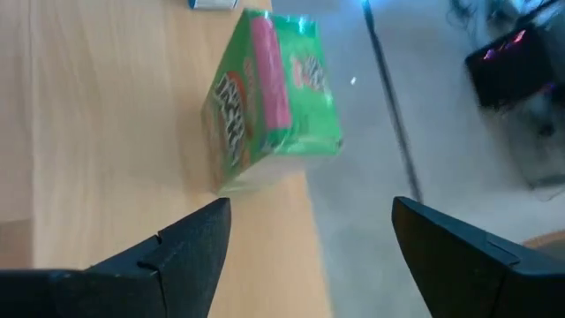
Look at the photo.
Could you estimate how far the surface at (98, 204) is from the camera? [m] 0.19 metres
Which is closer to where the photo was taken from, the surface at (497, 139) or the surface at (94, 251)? the surface at (94, 251)
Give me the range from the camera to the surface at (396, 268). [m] 1.54 metres
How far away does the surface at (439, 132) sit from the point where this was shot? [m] 2.00 metres
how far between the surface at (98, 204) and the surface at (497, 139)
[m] 2.80 metres
